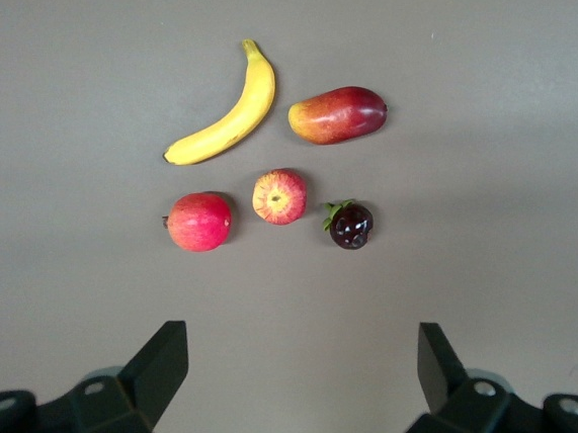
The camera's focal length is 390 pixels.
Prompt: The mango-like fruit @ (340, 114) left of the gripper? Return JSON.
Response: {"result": false}

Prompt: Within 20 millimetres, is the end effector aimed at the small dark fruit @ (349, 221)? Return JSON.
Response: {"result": false}

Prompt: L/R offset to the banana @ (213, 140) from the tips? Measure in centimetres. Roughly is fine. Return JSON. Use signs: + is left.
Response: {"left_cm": 14}

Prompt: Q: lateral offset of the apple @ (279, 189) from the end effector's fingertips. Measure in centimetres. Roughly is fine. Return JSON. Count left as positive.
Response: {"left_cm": 5}

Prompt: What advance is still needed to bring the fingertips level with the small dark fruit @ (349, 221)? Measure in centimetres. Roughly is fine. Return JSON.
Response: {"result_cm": 34}

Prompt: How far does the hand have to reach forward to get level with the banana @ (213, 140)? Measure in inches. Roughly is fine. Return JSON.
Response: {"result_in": 14}

